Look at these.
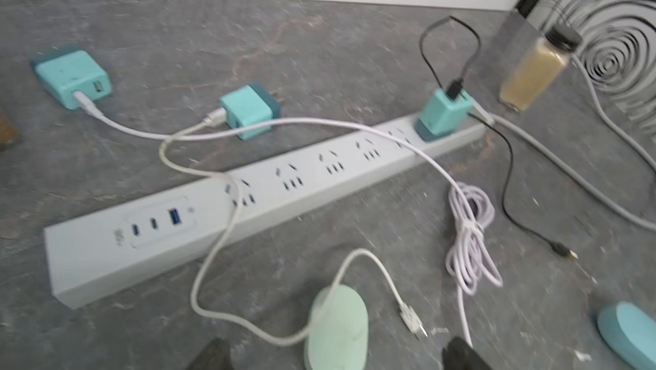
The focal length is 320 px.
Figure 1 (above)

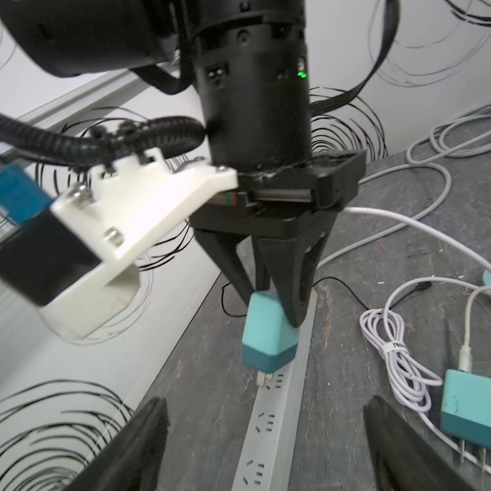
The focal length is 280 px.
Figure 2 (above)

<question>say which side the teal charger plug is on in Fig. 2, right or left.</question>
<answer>right</answer>
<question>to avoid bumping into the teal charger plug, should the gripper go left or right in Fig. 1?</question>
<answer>left</answer>
